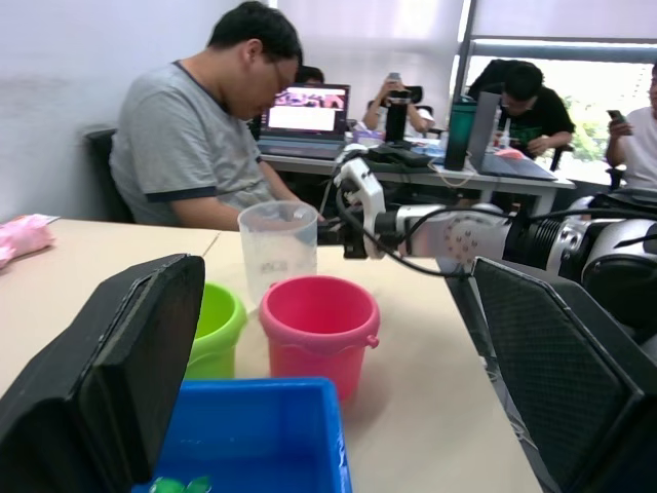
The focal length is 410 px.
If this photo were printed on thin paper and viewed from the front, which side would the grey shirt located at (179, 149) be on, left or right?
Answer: Left
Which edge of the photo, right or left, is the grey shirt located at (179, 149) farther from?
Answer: Right
